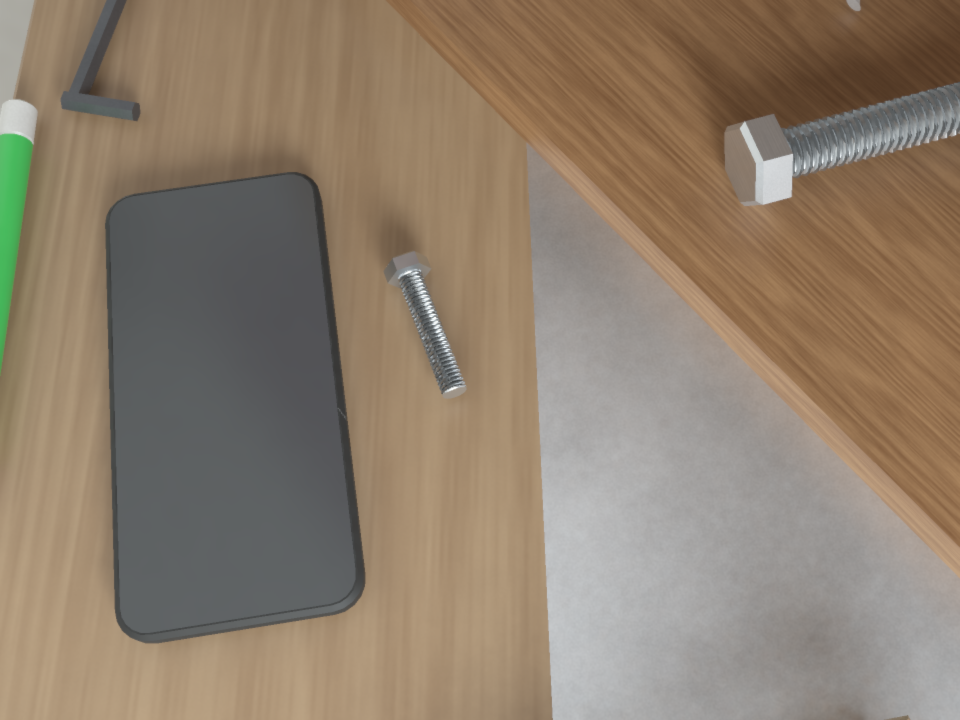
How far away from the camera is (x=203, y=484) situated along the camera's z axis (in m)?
0.302

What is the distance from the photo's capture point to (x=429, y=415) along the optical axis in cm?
31.8

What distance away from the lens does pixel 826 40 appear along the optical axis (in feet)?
1.154

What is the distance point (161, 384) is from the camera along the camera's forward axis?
0.314m

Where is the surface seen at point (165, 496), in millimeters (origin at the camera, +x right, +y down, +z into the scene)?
(-89, 39, 301)

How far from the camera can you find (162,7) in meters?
0.378

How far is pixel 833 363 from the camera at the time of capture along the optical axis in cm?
30.8

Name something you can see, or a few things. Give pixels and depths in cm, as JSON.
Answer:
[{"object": "phone", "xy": [227, 412], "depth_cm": 31.1}]

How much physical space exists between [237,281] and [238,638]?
0.107 m

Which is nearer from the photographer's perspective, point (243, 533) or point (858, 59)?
point (243, 533)

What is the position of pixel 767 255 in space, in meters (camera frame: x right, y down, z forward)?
(0.087, -0.032, 0.321)

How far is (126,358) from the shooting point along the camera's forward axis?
1.042 ft

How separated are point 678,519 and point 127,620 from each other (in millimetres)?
156

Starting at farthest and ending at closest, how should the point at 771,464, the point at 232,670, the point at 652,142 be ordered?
1. the point at 652,142
2. the point at 771,464
3. the point at 232,670

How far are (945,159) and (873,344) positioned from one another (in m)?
0.071

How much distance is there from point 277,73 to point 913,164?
21.3cm

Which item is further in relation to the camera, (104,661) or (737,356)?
(737,356)

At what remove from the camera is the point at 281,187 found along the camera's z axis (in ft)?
1.114
